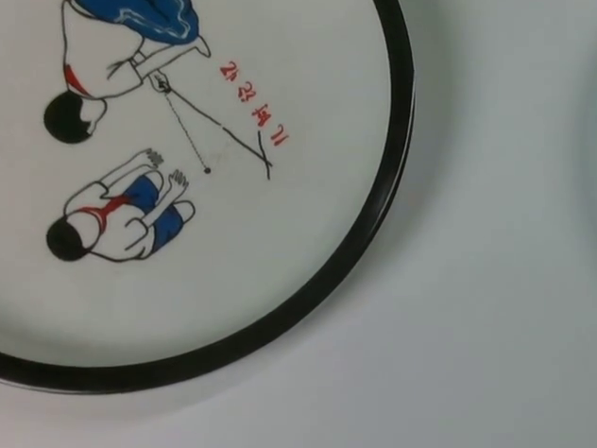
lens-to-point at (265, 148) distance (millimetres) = 287
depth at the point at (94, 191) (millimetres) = 289
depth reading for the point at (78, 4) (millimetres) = 303
